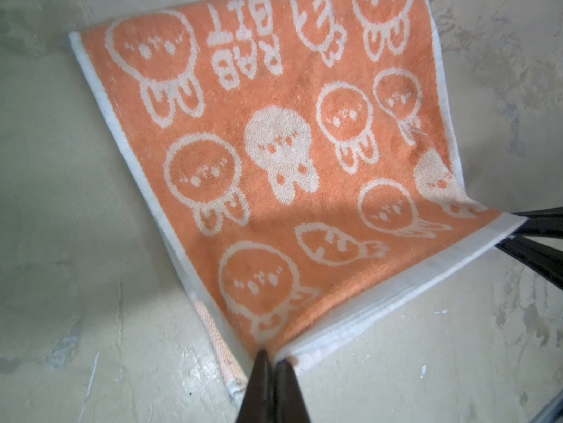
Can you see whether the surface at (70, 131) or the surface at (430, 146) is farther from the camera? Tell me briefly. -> The surface at (430, 146) is further away.
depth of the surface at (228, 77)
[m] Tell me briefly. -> It's 0.159 meters away.
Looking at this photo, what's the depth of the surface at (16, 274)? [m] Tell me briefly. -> Roughly 0.127 meters from the viewpoint.
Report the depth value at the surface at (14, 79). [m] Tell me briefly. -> 0.128 meters.
